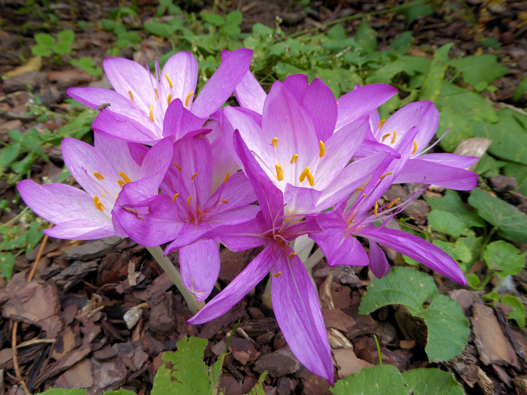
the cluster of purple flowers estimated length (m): 0.214
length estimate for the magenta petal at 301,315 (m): 0.062
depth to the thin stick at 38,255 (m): 0.285
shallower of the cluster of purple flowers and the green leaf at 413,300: cluster of purple flowers
